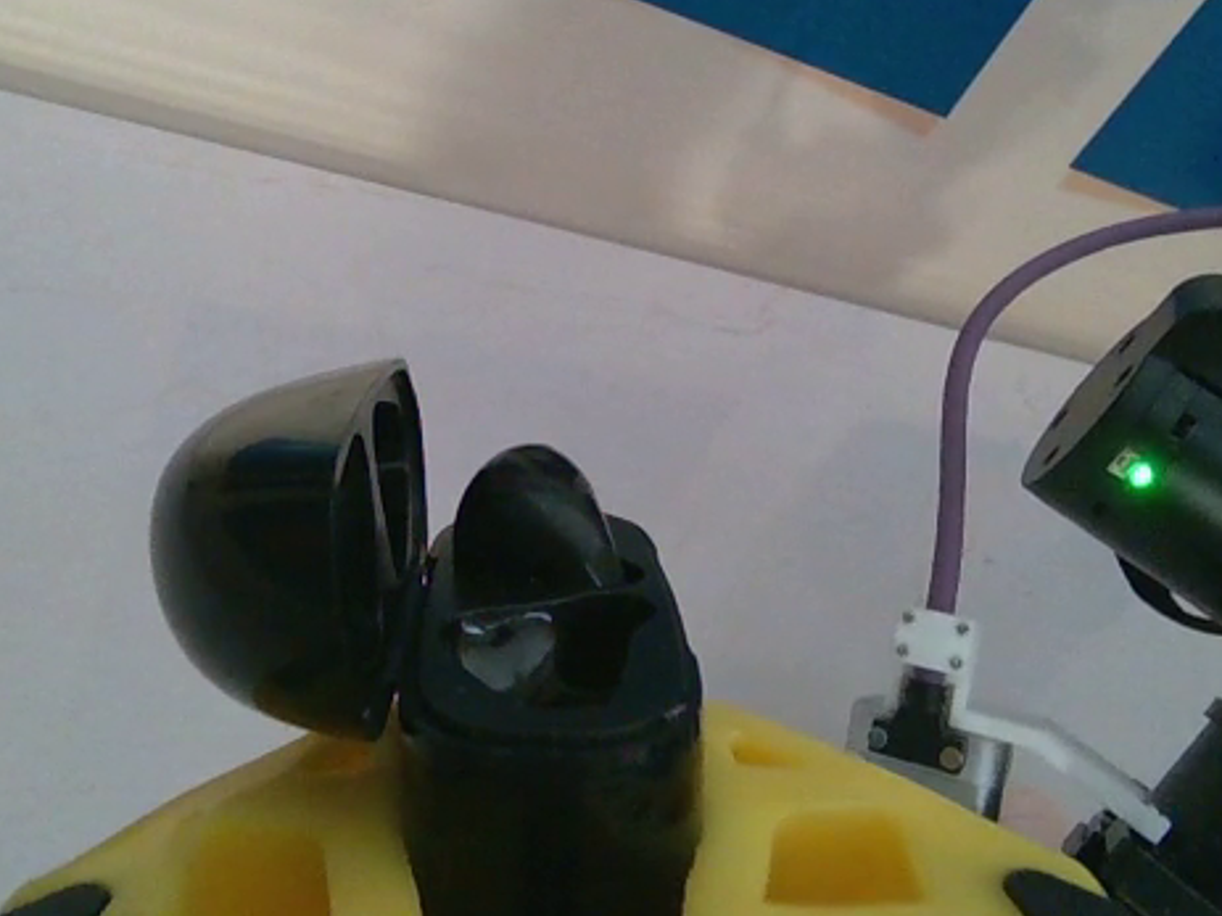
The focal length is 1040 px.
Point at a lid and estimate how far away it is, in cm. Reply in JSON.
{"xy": [289, 513], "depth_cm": 7.1}
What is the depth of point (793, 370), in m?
0.59
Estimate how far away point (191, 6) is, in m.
0.49
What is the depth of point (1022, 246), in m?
0.76
